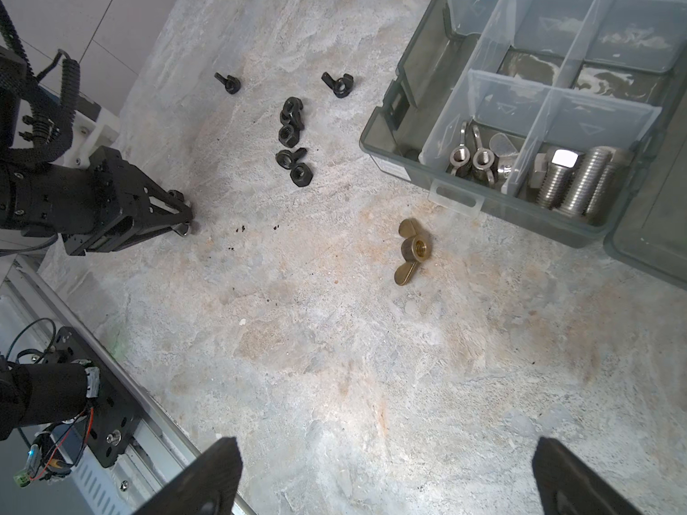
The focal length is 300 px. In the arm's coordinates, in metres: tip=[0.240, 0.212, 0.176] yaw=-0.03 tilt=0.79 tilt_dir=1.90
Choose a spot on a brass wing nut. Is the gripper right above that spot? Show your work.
Brass wing nut: pixel (416, 246)
Where the gripper would land: (451, 399)
Error right in the image ≈ -0.022 m
Error up in the image ≈ 0.119 m
Image right, in the arm's axes = (cos(yaw), sin(yaw)) = (cos(-0.03), sin(-0.03)) = (1.000, -0.030)
Image up, in the arm's axes = (-sin(yaw), cos(yaw)) = (0.030, 1.000)
Move = error right × image right + error up × image up = -0.022 × (1.000, -0.030) + 0.119 × (0.030, 1.000) = (-0.018, 0.120) m
Goal = tip + move = (0.240, 0.212) + (-0.018, 0.120) = (0.222, 0.332) m
Length of the move = √((-0.018)² + 0.120²) = 0.121 m
Lined up (within 0.02 m)? 0.121 ≥ 0.02, so no
